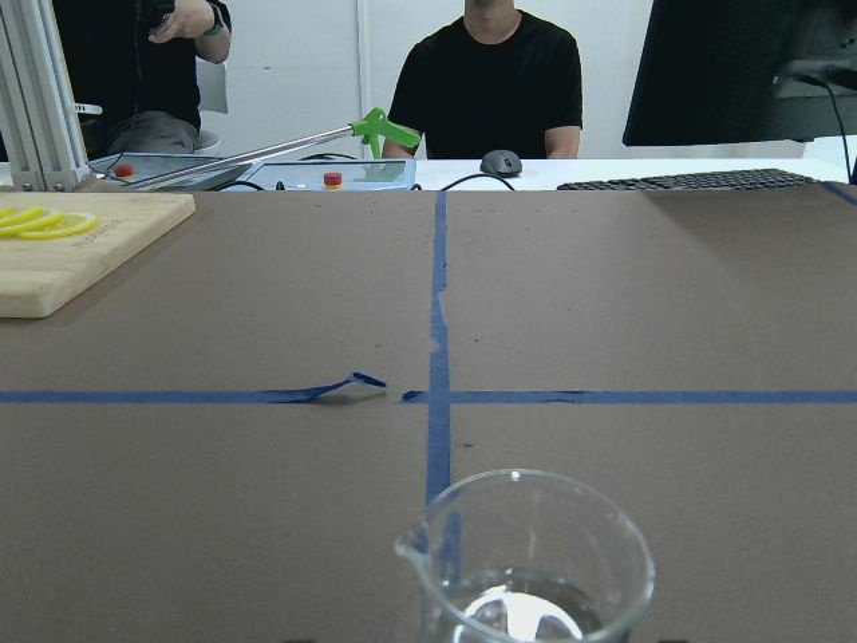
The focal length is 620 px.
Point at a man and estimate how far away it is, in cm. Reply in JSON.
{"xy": [489, 83], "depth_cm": 154.0}
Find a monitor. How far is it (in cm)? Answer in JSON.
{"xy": [730, 73], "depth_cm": 68.2}
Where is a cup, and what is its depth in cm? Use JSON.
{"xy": [522, 555], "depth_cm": 20.3}
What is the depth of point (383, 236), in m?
0.518
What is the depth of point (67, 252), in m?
0.431
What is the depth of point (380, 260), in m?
0.468
